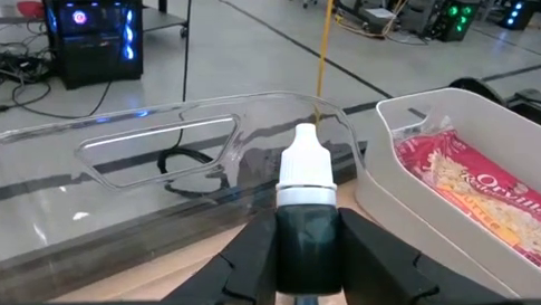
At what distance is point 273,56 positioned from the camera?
2.853m

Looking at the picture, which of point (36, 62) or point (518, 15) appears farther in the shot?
point (518, 15)

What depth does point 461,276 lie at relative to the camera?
2.56 inches

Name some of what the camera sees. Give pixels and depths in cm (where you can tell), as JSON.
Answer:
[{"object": "clear plastic bin", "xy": [134, 177]}, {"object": "red popcorn bag", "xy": [491, 205], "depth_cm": 25.1}, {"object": "white cap", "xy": [308, 194], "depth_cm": 9.7}]

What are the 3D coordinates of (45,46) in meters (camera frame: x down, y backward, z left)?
(-0.672, -2.281, 1.428)

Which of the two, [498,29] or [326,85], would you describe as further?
[498,29]

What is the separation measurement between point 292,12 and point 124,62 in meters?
2.330

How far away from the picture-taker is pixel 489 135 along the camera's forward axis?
0.312 m

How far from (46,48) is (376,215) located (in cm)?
250.4

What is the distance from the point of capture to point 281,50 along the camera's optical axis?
2975mm

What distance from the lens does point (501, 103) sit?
18.94 inches

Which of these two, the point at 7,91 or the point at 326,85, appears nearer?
the point at 7,91

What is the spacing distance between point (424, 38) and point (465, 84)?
3.937 meters

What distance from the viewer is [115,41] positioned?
6.934ft

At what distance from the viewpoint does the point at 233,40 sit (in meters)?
2.993

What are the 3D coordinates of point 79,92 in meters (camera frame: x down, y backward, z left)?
(-0.325, -1.944, 1.029)

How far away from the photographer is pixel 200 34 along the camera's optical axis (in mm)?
2989

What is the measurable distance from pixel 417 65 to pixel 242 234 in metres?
3.488
